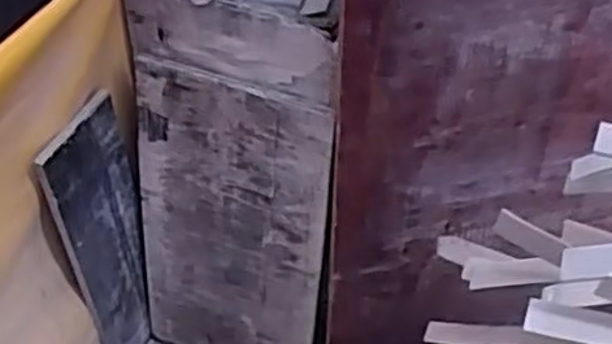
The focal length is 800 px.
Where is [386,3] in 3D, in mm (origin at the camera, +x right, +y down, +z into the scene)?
(100, -210, 990)

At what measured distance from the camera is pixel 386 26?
1.015 meters

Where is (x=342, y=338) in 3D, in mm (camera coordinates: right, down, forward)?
(64, 294, 1412)

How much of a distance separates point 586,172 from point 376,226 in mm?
386

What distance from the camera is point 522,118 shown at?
115.4cm

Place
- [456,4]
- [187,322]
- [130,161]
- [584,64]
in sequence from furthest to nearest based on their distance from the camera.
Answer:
[187,322]
[130,161]
[584,64]
[456,4]

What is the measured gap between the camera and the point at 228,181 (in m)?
1.218

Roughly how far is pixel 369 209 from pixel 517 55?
12.09 inches

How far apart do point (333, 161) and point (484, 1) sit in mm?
294

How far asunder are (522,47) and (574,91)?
0.132 meters

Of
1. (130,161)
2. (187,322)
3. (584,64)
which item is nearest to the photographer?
(584,64)

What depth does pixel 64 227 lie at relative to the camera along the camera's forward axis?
115.7 centimetres

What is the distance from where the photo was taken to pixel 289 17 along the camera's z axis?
1.059 m

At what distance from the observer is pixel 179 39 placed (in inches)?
45.02

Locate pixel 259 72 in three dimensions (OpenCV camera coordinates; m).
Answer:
(-0.065, -0.140, 1.116)

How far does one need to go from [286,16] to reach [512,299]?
23.83 inches

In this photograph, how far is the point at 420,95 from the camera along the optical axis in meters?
1.100

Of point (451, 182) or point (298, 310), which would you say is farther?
point (298, 310)

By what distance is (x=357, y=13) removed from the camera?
0.980m

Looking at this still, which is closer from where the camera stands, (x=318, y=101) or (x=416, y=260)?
(x=318, y=101)

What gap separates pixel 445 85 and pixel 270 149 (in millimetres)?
264

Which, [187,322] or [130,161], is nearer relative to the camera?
[130,161]

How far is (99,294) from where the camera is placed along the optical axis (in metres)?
1.318
